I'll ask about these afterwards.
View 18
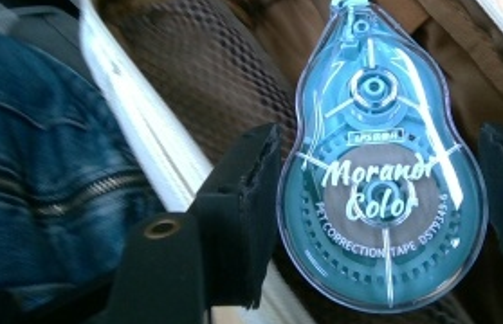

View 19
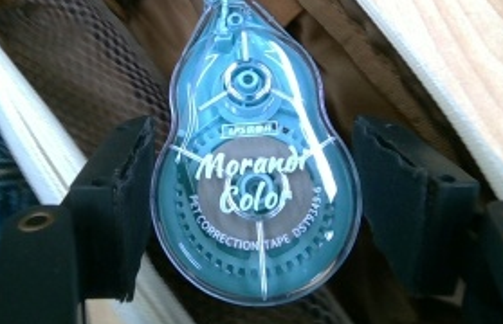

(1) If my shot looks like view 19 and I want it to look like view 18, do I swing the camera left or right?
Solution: left
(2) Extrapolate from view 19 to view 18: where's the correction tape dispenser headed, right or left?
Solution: right
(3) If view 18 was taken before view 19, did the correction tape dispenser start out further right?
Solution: yes
